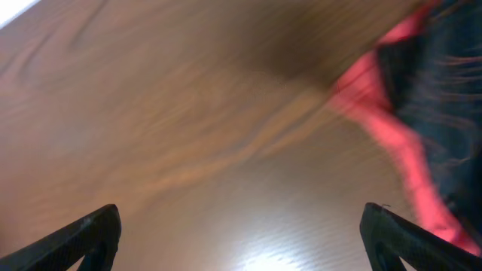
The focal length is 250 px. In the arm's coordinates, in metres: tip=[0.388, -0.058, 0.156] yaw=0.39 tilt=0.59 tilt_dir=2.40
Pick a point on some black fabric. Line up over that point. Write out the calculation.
Black fabric: at (431, 63)
Spot straight below the gripper: (282, 184)
Gap right in the image ~ 0.136 m
Gap up in the image ~ 0.114 m
Image right, in the arm's axes = (cos(yaw), sin(yaw)) = (cos(0.39), sin(0.39)) = (0.925, 0.380)
Image up, in the arm's axes = (-sin(yaw), cos(yaw)) = (-0.380, 0.925)
Move = gap right * image right + gap up * image up = 0.136 * (0.925, 0.380) + 0.114 * (-0.380, 0.925) = (0.082, 0.157) m
Target = tip + move = (0.388, -0.058) + (0.082, 0.157) = (0.470, 0.099) m
Distance to move = sqrt(0.082**2 + 0.157**2) = 0.177 m
Lined up already (within 0.02 m)? 0.177 >= 0.02, so no
